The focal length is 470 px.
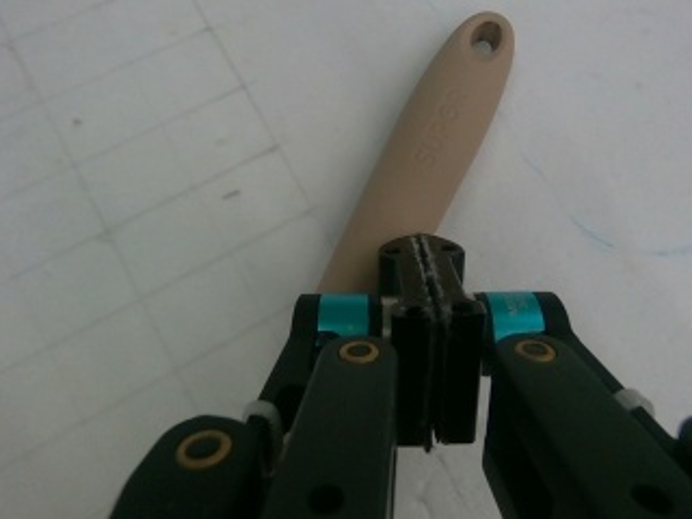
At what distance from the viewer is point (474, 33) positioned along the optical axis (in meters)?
0.128

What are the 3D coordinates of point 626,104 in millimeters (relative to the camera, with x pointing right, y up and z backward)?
(83, 46, -134)

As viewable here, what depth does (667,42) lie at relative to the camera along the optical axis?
138 mm

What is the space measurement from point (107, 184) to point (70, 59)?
37 mm

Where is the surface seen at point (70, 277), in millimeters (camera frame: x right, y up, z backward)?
(-68, -4, -118)

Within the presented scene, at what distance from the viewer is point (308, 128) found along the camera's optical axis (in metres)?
0.128

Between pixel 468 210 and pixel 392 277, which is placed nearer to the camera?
pixel 392 277

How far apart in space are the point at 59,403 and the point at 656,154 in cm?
17.1

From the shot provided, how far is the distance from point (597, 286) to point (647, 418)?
0.232 feet

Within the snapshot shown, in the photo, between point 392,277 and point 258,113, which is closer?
point 392,277

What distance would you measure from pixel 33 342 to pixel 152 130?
0.196ft

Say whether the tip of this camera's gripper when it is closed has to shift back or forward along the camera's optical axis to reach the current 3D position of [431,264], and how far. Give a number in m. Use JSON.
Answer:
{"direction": "back", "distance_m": 0.025}

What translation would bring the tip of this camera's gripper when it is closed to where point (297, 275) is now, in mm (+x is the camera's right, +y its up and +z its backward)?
(-26, 2, -9)

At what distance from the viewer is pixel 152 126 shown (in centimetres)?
12.6

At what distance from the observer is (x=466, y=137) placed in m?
0.120

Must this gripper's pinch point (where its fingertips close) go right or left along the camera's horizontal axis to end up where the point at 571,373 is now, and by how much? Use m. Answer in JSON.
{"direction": "right", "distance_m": 0.018}

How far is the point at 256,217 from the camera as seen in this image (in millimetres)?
123

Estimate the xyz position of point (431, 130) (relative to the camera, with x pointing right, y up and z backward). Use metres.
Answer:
(0.022, 0.033, -0.118)

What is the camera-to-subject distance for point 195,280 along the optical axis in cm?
11.9

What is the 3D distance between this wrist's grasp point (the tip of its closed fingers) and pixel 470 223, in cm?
2.9

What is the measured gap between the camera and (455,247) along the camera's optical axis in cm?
9.2

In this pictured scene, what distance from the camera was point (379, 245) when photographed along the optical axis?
0.323ft

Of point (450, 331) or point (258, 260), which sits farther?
point (258, 260)

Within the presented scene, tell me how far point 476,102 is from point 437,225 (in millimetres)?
34

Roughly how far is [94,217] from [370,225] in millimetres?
72
